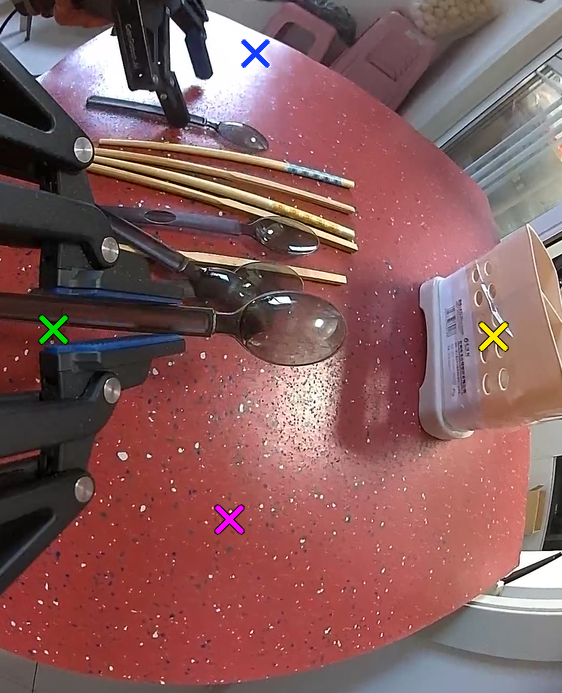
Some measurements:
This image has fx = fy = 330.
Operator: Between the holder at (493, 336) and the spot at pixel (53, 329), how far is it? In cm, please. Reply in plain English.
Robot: The vector from the spot at pixel (53, 329) to the holder at (493, 336) has a length of 28.3 cm.
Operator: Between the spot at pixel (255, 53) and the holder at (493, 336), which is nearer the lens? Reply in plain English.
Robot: For the holder at (493, 336) versus the spot at pixel (255, 53), closer to the camera is the holder at (493, 336).
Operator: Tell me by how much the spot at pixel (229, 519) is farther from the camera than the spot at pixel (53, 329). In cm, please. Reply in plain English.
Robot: From the viewpoint, the spot at pixel (229, 519) is farther than the spot at pixel (53, 329) by approximately 2.2 cm.
